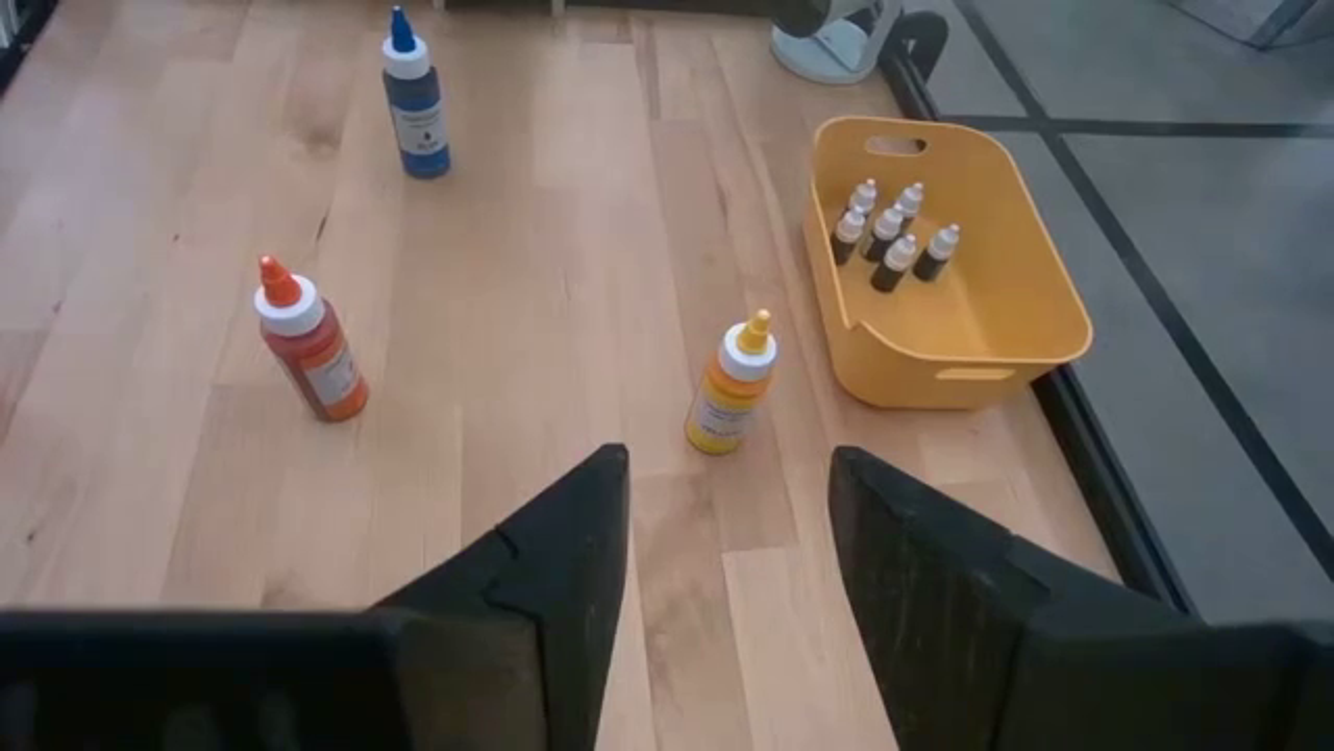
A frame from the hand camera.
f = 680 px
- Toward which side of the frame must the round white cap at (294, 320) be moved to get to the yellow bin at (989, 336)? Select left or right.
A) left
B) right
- B
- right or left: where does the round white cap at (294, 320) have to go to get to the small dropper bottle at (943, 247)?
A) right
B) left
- A
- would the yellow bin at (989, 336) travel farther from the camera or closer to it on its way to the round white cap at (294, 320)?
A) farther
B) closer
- B
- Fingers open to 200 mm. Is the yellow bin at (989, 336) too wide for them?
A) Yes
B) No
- B
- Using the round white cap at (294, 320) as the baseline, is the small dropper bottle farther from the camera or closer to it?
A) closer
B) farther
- B
